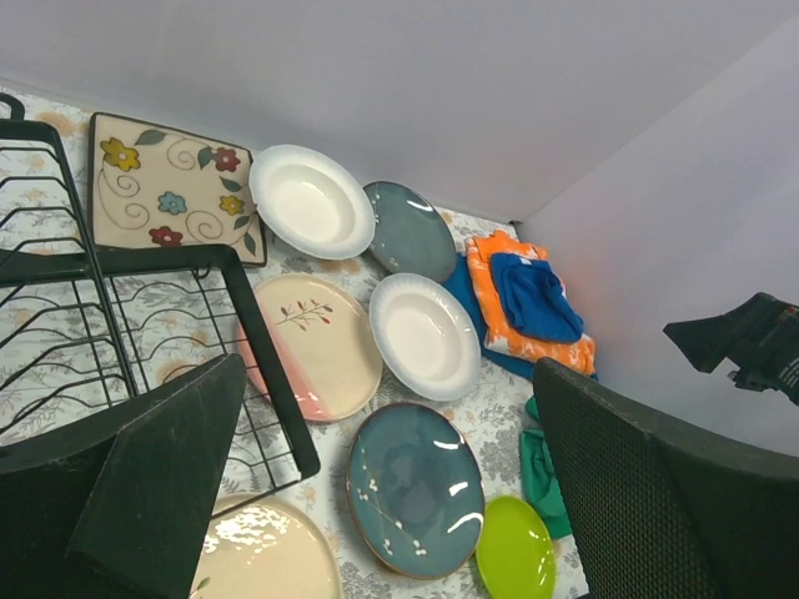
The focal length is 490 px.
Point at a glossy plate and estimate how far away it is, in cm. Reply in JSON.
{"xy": [426, 336], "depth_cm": 77.4}
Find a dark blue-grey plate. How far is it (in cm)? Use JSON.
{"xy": [412, 242], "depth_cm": 86.7}
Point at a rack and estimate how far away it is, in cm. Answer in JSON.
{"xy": [145, 330], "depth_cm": 54.2}
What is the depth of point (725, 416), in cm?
77.7
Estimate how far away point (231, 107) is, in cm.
71.8
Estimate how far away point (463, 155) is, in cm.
91.1
